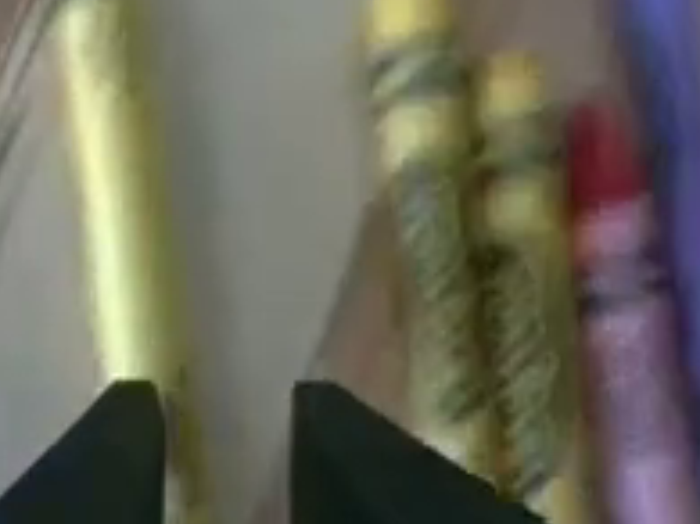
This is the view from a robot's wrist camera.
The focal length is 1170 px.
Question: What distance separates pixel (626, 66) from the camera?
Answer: 150 mm

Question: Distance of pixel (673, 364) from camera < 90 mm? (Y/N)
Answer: N

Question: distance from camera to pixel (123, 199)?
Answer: 117 mm

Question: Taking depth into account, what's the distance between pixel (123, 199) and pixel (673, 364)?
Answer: 74 mm

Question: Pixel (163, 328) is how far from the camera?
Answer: 119 mm

